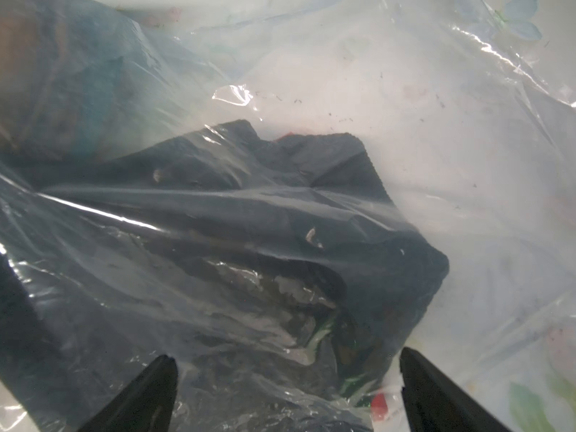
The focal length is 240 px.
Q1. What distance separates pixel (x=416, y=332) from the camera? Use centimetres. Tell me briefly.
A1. Seen from the camera, pixel (x=416, y=332) lies at a depth of 22.7 cm.

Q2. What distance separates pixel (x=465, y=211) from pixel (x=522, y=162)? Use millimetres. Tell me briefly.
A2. A string stretched from pixel (x=465, y=211) to pixel (x=522, y=162) would measure 87 mm.

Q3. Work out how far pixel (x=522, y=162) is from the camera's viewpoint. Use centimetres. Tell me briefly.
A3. Measured from the camera, pixel (x=522, y=162) is 27.6 cm away.

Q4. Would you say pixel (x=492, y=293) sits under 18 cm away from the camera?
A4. no

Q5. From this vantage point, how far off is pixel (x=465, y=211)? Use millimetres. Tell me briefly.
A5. Pixel (x=465, y=211) has a depth from the camera of 262 mm.

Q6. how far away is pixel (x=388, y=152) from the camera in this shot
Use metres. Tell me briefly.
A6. In camera coordinates, pixel (x=388, y=152) has a depth of 0.289 m.

